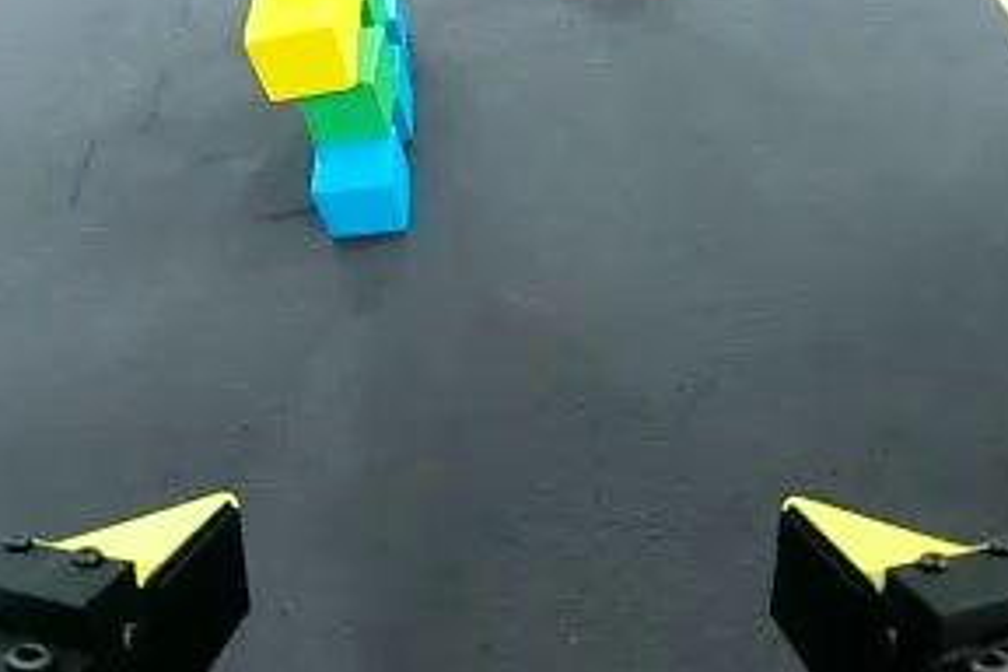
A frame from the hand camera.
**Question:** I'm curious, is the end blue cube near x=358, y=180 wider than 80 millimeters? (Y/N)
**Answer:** N

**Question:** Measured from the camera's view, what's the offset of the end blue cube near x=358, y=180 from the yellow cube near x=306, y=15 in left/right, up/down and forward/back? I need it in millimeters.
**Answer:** right by 12, down by 51, forward by 36

